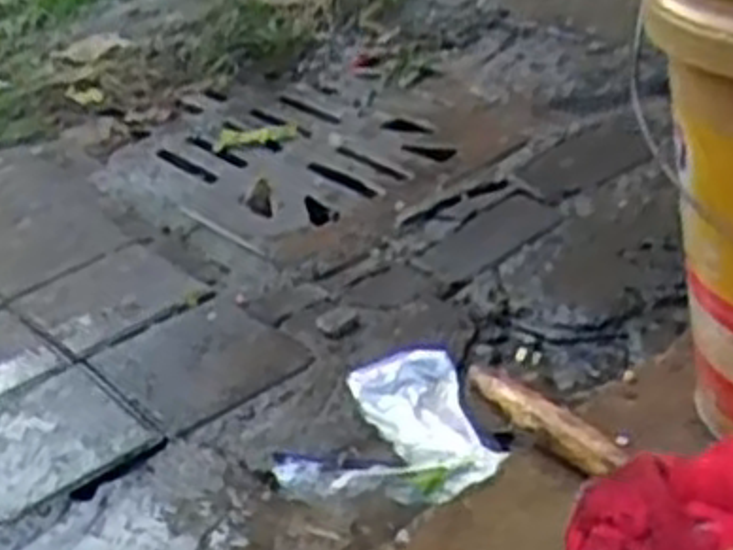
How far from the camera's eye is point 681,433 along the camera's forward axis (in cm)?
98.1

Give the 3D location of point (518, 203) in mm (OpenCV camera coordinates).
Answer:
(187, -88, 1559)

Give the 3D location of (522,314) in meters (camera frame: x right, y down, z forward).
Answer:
(0.172, 0.044, 1.395)

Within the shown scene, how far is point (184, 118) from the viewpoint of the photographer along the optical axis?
187.4 centimetres

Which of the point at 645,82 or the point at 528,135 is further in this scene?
the point at 645,82

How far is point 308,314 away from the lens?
141.3cm

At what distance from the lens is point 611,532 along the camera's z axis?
0.336 metres

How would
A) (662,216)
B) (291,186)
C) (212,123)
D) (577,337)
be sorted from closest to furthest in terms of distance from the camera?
(577,337), (662,216), (291,186), (212,123)

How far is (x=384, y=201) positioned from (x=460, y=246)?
0.485 feet

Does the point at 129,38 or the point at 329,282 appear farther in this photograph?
the point at 129,38

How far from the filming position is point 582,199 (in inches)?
61.06

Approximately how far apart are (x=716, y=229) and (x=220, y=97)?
46.58 inches

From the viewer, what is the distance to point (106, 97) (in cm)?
195.2

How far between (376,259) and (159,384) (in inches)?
12.41

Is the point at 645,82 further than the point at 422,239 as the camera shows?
Yes

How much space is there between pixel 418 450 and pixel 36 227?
694mm

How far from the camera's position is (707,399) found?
3.227ft

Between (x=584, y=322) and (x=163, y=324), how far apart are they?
0.475m

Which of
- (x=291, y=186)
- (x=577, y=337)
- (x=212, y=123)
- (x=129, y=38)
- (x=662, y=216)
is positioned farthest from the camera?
(x=129, y=38)

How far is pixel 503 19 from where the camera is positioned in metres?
1.939

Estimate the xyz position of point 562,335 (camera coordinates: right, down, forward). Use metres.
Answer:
(0.211, 0.066, 1.366)

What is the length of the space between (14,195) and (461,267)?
0.672 meters

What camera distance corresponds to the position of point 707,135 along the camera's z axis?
0.786 metres
